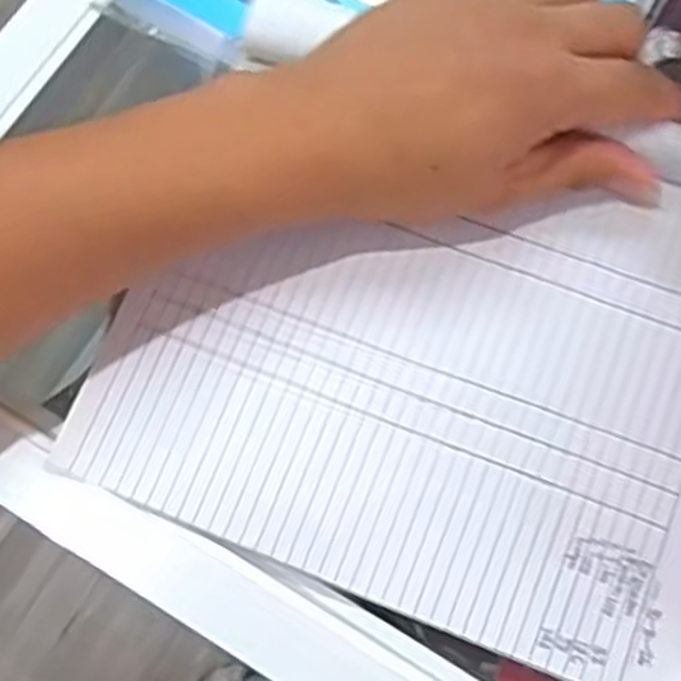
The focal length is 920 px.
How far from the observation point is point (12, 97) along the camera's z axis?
395 mm

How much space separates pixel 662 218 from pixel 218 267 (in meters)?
0.17

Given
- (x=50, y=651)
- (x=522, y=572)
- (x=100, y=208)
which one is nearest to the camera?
(x=100, y=208)

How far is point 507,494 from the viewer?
13.27 inches

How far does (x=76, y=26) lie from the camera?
40.6cm

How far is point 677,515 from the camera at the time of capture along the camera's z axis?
1.090 feet

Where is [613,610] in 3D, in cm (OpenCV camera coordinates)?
(9.7, 9.6, 32.6)

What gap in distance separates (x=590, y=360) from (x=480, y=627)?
10.7 centimetres

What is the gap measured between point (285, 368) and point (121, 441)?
0.07m

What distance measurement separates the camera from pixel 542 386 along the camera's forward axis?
1.136 ft

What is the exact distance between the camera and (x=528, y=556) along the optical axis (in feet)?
1.09

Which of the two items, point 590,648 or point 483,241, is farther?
point 483,241

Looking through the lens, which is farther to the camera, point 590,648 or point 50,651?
point 50,651

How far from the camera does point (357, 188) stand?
322mm

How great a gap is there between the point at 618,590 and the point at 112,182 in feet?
0.74

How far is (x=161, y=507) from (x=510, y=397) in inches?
5.36

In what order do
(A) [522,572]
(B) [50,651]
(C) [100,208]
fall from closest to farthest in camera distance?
(C) [100,208], (A) [522,572], (B) [50,651]

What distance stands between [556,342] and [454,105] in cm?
9.8

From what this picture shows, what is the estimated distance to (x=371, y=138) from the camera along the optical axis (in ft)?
1.04

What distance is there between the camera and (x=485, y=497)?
0.34 meters

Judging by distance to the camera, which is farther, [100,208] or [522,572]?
[522,572]

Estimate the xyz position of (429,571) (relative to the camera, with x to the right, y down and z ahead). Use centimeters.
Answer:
(3.2, 8.4, 33.2)

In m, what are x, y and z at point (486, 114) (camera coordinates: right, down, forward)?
(0.050, -0.078, 0.318)
